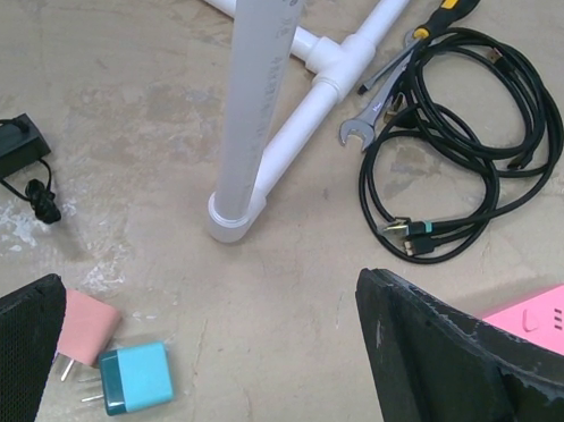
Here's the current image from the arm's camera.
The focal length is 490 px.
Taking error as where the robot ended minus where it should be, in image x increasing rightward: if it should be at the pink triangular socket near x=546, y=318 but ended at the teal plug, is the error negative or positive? negative
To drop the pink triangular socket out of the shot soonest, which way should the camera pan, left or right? left
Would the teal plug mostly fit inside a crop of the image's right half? no
